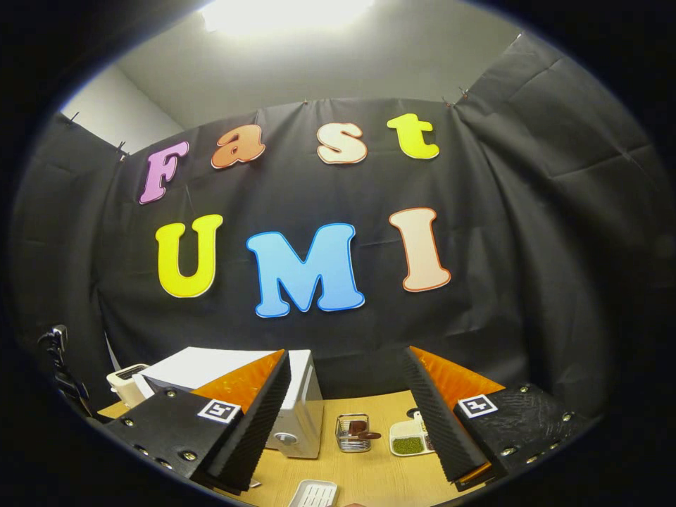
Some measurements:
Prompt: Find the distance between the point at column 356, row 113 and the camera. Roughly is fine.
Response: About 80 cm.

Prompt: what depth is the point at column 410, row 324 at
Roughly is fine.
Response: About 68 cm.

Prompt: I'd like the distance from the camera to the point at column 258, row 183. Roughly is fine.
Response: About 72 cm.

Prompt: Compute the norm of the vector from the point at column 258, row 183 to the point at column 160, row 179. Roughly is fine.
Response: About 49 cm.

Prompt: For this photo, is the point at column 160, row 343 or the point at column 448, row 108 closer to the camera?
Response: The point at column 160, row 343.

Prompt: What's the camera depth reading for the point at column 160, row 179? Roughly is fine.
Response: About 68 cm.

Prompt: Is the separation between the point at column 272, row 282 and the camera under 45 cm? (yes/no)
Response: No.

